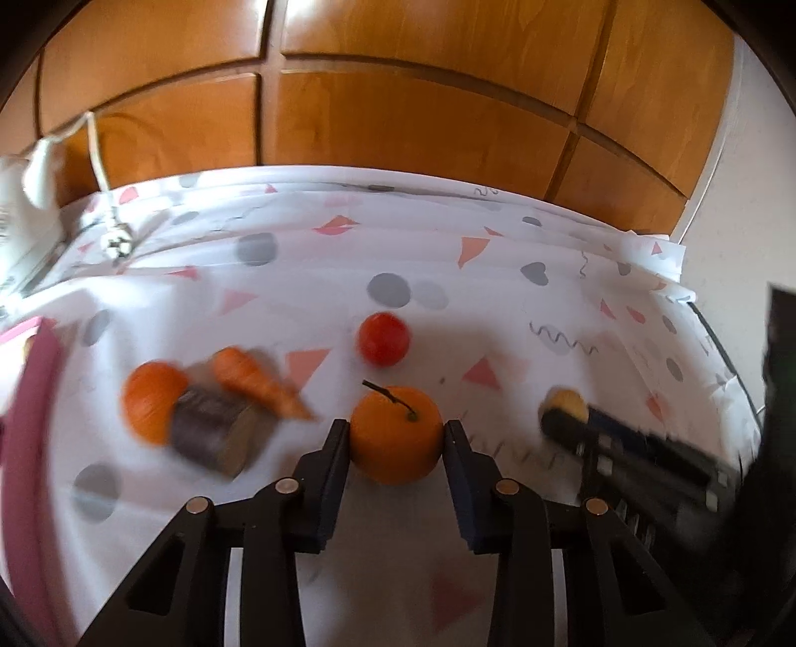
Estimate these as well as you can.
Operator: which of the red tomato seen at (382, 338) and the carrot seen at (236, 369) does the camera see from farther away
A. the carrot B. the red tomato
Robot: B.
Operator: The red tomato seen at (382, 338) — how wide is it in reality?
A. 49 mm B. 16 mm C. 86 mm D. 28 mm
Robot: D.
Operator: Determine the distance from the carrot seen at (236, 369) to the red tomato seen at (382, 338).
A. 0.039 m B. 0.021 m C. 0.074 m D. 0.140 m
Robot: C.
